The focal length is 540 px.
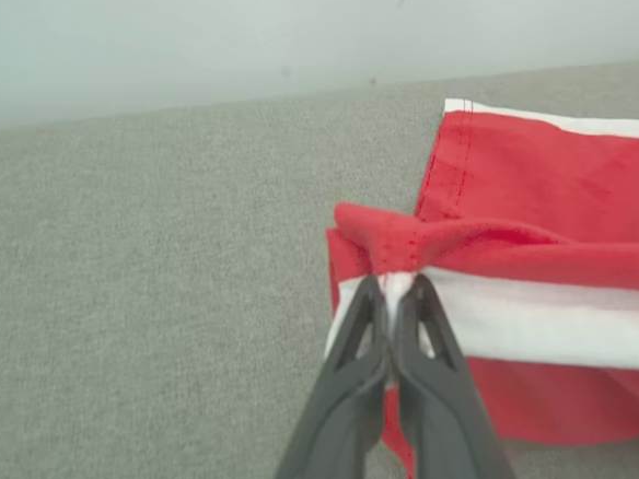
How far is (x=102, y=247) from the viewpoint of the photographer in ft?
0.829

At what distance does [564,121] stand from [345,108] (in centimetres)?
13.6

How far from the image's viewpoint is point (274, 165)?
291 millimetres

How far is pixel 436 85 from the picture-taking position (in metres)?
0.356

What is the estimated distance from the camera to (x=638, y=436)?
18.2 cm

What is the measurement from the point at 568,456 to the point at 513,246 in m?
0.123

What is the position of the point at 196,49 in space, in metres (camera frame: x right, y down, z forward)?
(-0.106, -0.165, 0.476)

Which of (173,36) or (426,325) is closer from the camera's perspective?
(426,325)

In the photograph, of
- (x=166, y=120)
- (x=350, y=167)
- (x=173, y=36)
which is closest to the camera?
(x=350, y=167)

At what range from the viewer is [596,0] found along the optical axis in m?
0.520

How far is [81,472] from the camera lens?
186 millimetres

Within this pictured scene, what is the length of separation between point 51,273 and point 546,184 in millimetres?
232

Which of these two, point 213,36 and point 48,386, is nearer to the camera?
point 48,386

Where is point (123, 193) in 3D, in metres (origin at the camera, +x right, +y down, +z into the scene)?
(-0.098, -0.023, 0.280)

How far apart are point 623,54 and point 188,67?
47.6 centimetres

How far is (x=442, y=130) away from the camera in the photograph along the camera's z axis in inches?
12.01

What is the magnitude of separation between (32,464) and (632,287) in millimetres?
193

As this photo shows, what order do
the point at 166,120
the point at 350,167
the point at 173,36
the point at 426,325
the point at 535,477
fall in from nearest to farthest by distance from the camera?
the point at 426,325 → the point at 535,477 → the point at 350,167 → the point at 166,120 → the point at 173,36

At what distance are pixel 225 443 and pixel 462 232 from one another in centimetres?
13.2

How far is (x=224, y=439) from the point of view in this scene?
0.624 ft

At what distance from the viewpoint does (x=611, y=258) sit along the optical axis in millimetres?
97

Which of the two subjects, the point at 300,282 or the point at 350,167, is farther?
the point at 350,167

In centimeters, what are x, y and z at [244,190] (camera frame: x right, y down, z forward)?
(-3.7, -2.5, 27.6)
